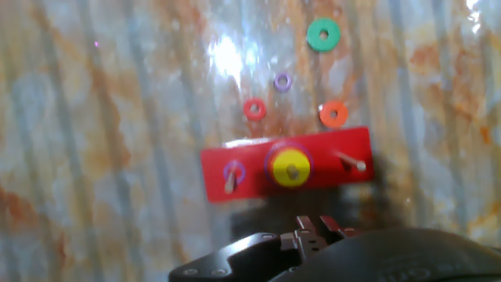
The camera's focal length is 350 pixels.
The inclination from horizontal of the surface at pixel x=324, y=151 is 2 degrees.
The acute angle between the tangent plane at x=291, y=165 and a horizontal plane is 8 degrees.
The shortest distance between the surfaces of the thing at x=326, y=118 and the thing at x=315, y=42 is 51 millimeters.
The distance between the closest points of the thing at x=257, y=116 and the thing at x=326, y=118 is 59 millimeters.
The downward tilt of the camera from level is 84 degrees.
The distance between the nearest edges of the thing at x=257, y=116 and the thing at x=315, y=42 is 76 millimeters.
